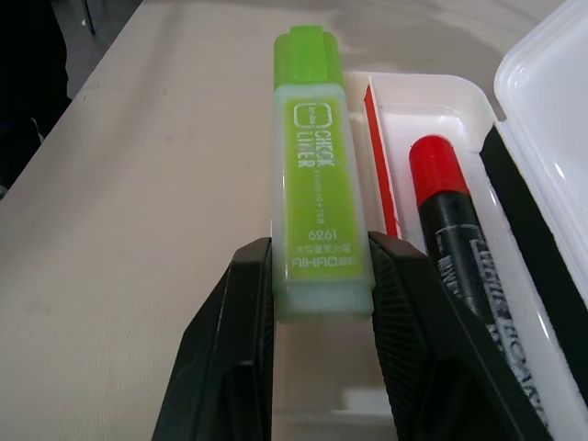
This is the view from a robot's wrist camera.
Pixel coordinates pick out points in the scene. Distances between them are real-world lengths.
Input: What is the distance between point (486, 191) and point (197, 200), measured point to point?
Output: roughly 0.125 m
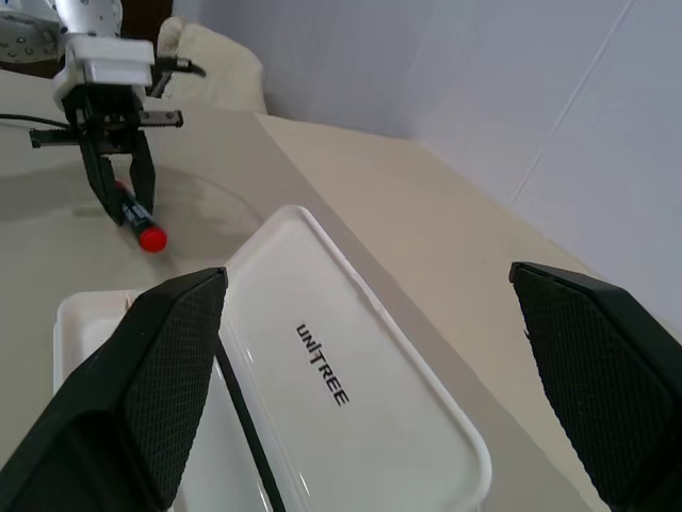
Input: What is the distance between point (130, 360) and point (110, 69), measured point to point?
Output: roughly 0.276 m
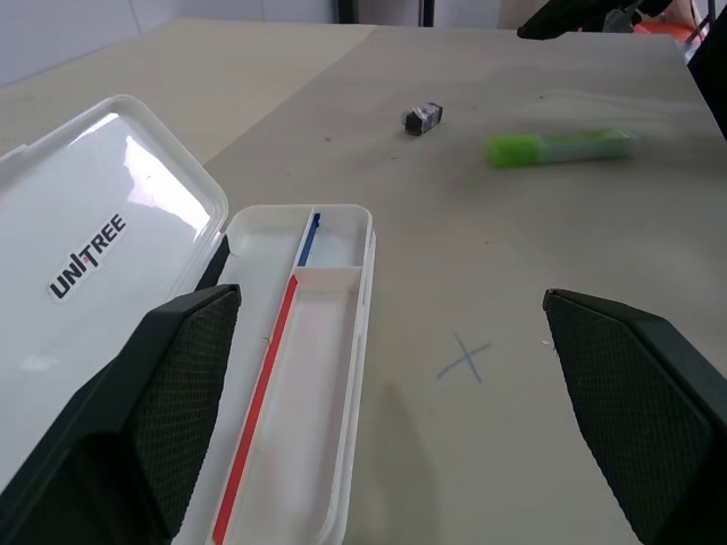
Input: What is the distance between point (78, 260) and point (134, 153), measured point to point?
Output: roughly 0.071 m
